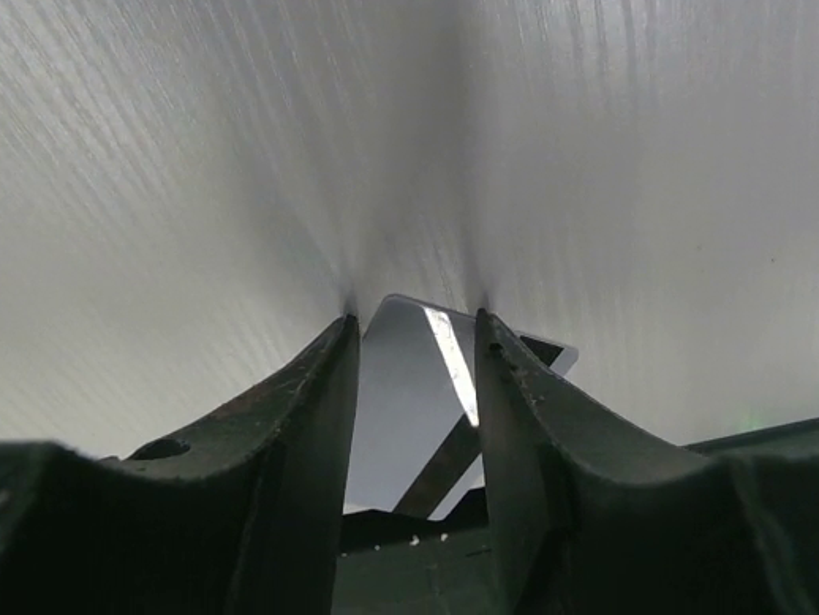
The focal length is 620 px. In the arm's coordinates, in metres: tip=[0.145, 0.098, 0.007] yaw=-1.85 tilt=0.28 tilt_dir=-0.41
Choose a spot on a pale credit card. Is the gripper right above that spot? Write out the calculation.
Pale credit card: pixel (407, 394)
Going straight down, the gripper lands at: (415, 320)
Offset right in the image ≈ -0.002 m
Offset up in the image ≈ -0.028 m
Image right, in the arm's axes = (cos(yaw), sin(yaw)) = (cos(-1.85), sin(-1.85)) = (-0.276, -0.961)
Image up, in the arm's axes = (-sin(yaw), cos(yaw)) = (0.961, -0.276)
Move = offset right × image right + offset up × image up = -0.002 × (-0.276, -0.961) + (-0.028) × (0.961, -0.276) = (-0.026, 0.010) m
Goal = tip + move = (0.145, 0.098) + (-0.026, 0.010) = (0.119, 0.108) m
Distance to move = √((-0.026)² + 0.010²) = 0.028 m
Lined up (within 0.02 m)? 0.028 ≥ 0.02, so no
